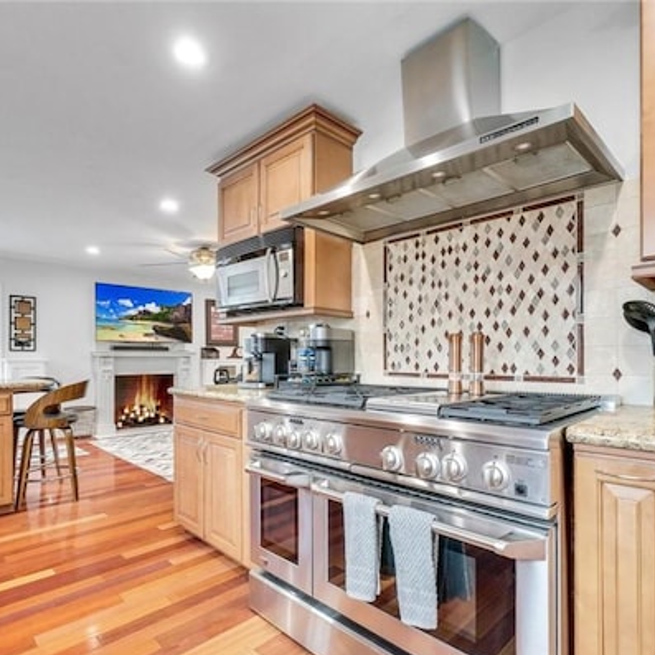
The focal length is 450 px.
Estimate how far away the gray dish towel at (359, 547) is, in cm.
144.6
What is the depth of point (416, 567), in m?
1.303
